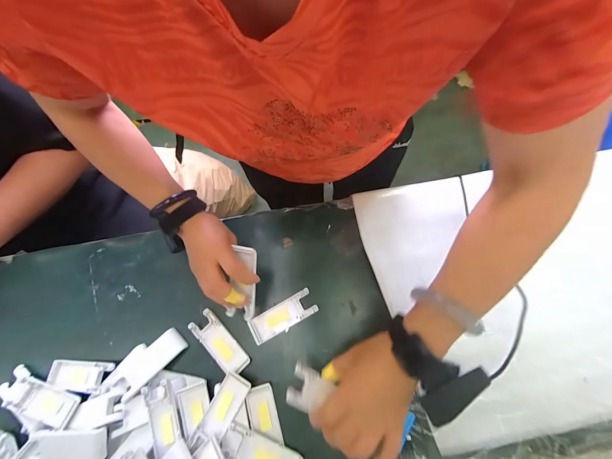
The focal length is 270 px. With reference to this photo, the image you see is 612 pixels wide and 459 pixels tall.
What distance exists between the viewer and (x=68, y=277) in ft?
1.530

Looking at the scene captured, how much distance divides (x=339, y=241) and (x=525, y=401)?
1.071ft

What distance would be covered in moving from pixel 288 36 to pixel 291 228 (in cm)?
33.4

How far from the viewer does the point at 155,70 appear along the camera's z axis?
8.40 inches

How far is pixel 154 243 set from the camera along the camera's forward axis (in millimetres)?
470

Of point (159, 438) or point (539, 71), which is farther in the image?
point (159, 438)

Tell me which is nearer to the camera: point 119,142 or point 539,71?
point 539,71

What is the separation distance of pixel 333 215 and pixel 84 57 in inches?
14.30

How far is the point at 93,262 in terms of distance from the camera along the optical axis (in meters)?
0.462

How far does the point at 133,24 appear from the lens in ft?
0.621

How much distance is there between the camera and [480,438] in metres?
0.352

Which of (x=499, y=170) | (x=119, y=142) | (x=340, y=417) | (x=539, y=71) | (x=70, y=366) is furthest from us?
(x=70, y=366)

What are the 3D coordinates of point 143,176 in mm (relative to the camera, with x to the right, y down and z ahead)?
(-217, -70, 361)

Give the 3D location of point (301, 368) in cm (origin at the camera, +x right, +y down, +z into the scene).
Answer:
(-0.5, 17.0, 32.9)

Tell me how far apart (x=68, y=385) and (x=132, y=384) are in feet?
0.360

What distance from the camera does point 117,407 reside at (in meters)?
0.374

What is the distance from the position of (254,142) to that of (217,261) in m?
0.164

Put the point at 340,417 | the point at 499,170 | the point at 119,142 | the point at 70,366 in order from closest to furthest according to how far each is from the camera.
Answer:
the point at 499,170
the point at 340,417
the point at 119,142
the point at 70,366

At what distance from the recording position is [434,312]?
282mm

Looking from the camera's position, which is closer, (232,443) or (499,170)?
(499,170)

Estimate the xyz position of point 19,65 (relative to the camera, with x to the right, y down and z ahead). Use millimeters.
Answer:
(-230, -132, 217)

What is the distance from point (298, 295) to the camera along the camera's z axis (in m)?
0.427

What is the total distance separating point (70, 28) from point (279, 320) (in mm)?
385
